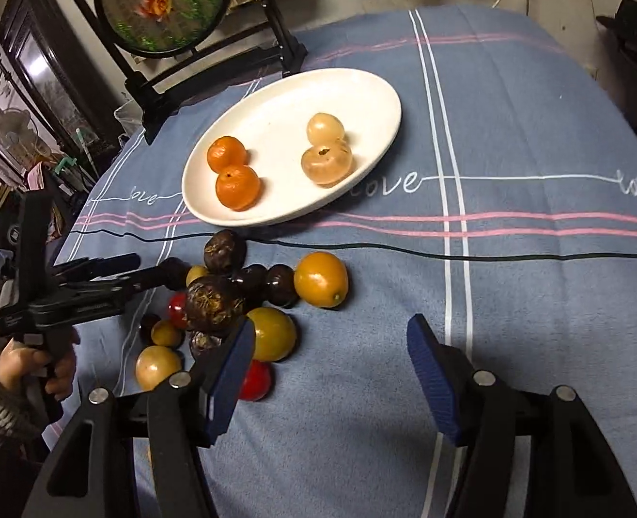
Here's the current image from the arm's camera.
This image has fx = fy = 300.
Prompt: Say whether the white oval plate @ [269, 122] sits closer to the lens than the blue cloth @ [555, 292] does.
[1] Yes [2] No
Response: 2

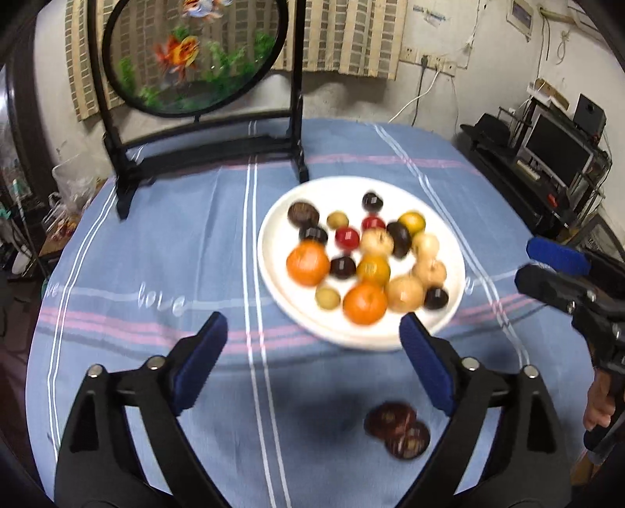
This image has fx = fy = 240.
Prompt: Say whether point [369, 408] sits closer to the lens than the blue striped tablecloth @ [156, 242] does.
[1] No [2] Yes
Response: 2

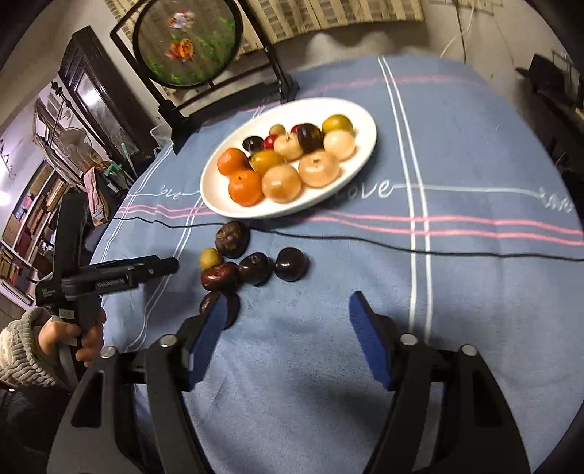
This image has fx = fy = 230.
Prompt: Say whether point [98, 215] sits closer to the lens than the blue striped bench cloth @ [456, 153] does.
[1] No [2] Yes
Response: 1

